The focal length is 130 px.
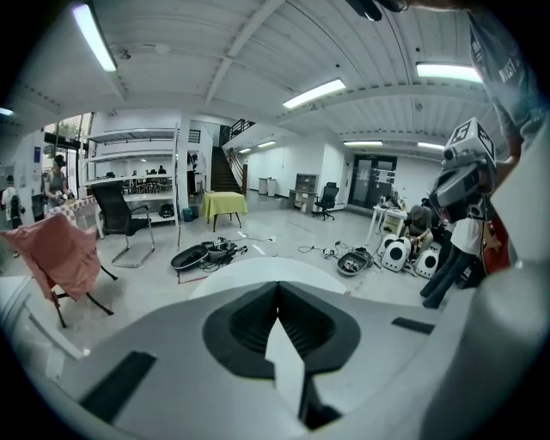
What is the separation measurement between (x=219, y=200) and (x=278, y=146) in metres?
4.057

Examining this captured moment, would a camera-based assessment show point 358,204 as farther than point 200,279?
Yes

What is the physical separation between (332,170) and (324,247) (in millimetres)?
3120

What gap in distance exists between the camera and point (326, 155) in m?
3.670

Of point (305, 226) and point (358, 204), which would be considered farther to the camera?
point (358, 204)

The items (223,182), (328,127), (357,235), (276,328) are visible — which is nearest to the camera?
(276,328)

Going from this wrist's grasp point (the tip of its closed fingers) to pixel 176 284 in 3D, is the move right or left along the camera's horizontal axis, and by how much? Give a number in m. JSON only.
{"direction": "left", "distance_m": 0.962}

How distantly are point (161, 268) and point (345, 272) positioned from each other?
2.070 m

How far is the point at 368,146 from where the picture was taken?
391.2 cm

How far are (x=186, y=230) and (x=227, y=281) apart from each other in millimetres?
2261

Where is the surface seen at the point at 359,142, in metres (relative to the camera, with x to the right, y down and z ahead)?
(2.403, -2.212, 3.056)

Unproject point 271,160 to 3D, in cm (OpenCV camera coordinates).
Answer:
(-20.6, -251.8, 531.4)

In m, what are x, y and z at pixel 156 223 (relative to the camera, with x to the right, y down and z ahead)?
(-2.506, 0.117, 2.132)

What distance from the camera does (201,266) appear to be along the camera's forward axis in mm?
1271

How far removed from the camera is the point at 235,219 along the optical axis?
290.9 cm

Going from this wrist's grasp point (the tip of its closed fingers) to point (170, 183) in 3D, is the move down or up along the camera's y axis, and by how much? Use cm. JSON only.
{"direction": "up", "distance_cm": 90.1}

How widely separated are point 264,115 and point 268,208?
2.762 m

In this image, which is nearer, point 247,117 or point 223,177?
point 247,117

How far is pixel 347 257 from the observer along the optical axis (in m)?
1.575

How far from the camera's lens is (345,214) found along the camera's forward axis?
15.524 ft

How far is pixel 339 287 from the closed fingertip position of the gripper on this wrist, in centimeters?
39.0

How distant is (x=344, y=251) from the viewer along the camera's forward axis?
194.2cm

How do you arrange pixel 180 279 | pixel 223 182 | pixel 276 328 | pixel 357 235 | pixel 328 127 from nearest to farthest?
pixel 276 328 < pixel 180 279 < pixel 357 235 < pixel 328 127 < pixel 223 182

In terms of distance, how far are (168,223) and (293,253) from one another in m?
2.580

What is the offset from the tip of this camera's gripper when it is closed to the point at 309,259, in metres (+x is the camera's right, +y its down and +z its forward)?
(0.436, 0.508, 1.551)

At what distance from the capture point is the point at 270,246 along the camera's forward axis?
192.5 centimetres

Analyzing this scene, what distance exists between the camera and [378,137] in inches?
110.71
